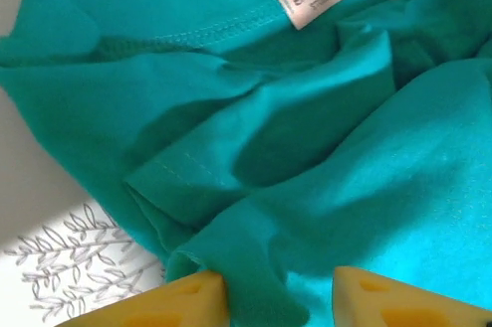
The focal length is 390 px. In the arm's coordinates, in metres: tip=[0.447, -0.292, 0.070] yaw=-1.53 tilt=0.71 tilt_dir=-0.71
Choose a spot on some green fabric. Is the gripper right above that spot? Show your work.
Green fabric: pixel (269, 154)
Where the gripper would land: (281, 284)
Offset right in the picture ≈ 0.014 m (measured parallel to the ground, though from here the point appears left of the landing spot)
Offset up in the picture ≈ 0.032 m
Picture right, in the arm's axes = (cos(yaw), sin(yaw)) = (cos(-1.53), sin(-1.53)) = (0.041, -0.999)
Picture up, in the arm's axes = (-sin(yaw), cos(yaw)) = (0.999, 0.041)
Move = offset right × picture right + offset up × picture up = 0.014 × (0.041, -0.999) + 0.032 × (0.999, 0.041) = (0.033, -0.013) m
Target = tip + move = (0.447, -0.292) + (0.033, -0.013) = (0.480, -0.305) m
Length of the move = √(0.033² + (-0.013)²) = 0.035 m
Lined up (within 0.02 m)? 0.035 ≥ 0.02, so no
